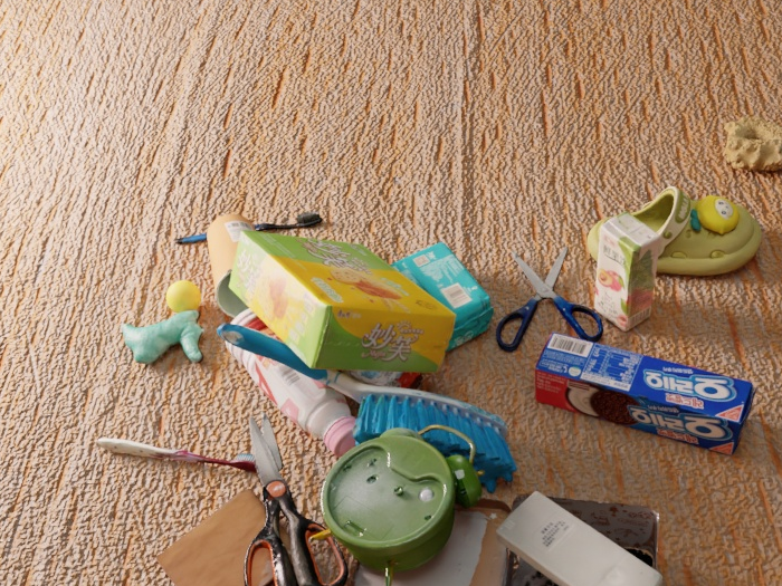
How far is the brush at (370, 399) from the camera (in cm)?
100.8
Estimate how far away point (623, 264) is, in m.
1.062
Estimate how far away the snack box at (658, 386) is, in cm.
102.0
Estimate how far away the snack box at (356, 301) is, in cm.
106.9
